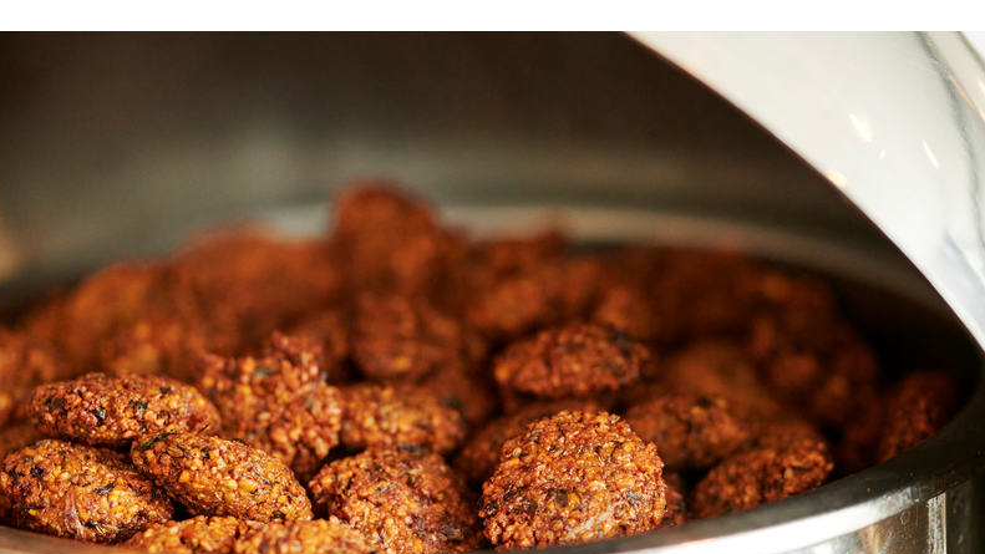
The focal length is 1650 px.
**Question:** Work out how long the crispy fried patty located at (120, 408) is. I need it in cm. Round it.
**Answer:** The true length of the crispy fried patty located at (120, 408), not its pixel size, is 6 centimetres.

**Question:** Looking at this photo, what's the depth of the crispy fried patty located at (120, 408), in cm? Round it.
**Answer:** By my estimate, the crispy fried patty located at (120, 408) is 48 centimetres from the camera.

